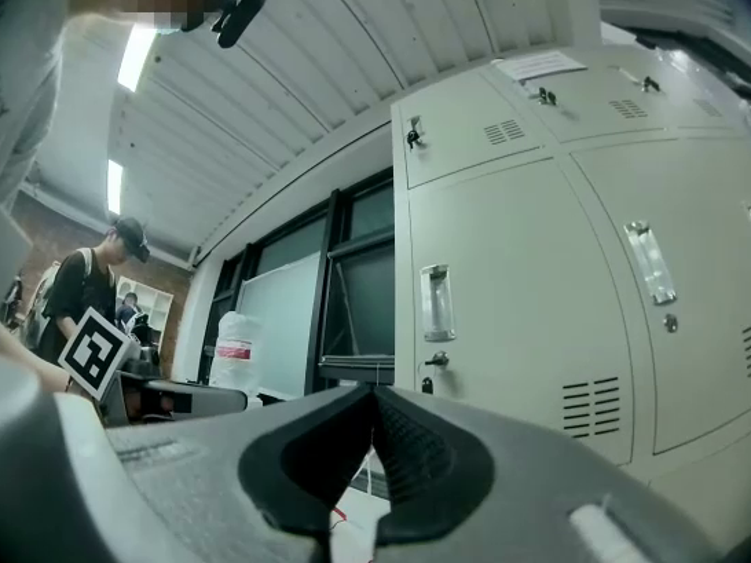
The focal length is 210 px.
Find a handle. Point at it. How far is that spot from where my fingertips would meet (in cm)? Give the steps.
Where the fingertips would meet: pixel (360, 376), depth ~ 10.7 cm
Handle: pixel (438, 304), depth ~ 27.8 cm
Ahead = object depth - fingertip depth = 27.8 - 10.7 = 17.1 cm
Right of the fingertips ~ 9.6 cm
Down from the fingertips ~ -1.8 cm
Straight-line distance = sqrt(ahead**2 + right**2 + down**2) = sqrt(17.1**2 + 9.6**2 + (-1.8)**2) = 19.7 cm
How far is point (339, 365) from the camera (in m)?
1.192
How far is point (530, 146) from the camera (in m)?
0.271
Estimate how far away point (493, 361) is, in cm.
21.5
